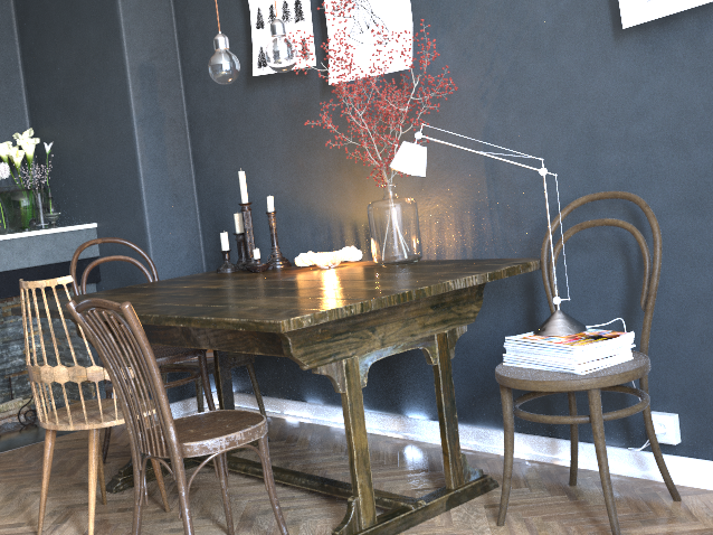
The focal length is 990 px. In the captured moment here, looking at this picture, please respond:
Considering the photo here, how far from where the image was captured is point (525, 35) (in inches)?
130

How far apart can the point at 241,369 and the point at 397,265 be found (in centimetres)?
156

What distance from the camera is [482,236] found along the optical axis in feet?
11.7

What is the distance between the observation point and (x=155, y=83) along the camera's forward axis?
4713 mm

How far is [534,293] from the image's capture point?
344 cm

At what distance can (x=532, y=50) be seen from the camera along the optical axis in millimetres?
3293

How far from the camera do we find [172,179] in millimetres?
4774

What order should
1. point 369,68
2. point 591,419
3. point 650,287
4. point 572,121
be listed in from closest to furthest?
point 591,419 → point 650,287 → point 572,121 → point 369,68

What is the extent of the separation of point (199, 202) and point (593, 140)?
228 cm

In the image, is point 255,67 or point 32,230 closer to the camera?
point 255,67

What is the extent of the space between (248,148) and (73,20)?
1232 millimetres

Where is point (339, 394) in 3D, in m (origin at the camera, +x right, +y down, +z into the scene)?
(-0.08, 0.54, 4.29)

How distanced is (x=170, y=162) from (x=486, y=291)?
1895 mm

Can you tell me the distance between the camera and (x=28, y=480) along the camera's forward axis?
398 cm

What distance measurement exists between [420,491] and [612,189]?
1.16 meters

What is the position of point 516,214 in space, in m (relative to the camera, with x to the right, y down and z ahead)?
(0.56, -0.19, 3.44)

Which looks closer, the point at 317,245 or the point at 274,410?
the point at 317,245

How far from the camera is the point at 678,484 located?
10.2 feet

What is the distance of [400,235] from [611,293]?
0.74m

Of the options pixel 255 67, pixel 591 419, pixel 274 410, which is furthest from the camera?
pixel 274 410

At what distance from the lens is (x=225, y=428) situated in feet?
9.19

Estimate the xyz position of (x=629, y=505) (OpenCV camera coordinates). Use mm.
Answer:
(806, 699, 2974)
